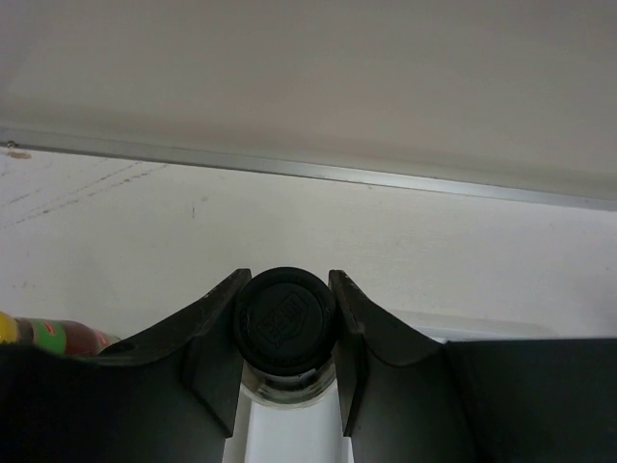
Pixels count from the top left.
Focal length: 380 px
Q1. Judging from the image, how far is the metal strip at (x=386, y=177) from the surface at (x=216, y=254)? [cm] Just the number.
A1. 24.5

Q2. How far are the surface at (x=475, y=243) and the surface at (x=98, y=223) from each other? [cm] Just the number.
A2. 46.9

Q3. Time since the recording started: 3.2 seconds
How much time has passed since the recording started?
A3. 3.2 seconds

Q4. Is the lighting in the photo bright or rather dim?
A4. Rather dim

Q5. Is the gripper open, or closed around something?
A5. The gripper is closed around an object with a round black top.

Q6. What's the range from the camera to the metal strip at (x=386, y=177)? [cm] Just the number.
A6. 50.8

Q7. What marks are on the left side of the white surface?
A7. Dark scuffs or scratches

